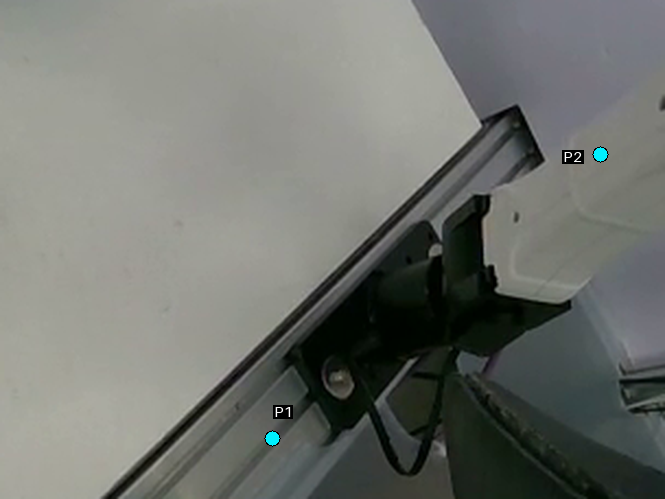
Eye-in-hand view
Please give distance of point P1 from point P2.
0.257 meters

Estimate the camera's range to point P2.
0.430 meters

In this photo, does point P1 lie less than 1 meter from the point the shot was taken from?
yes

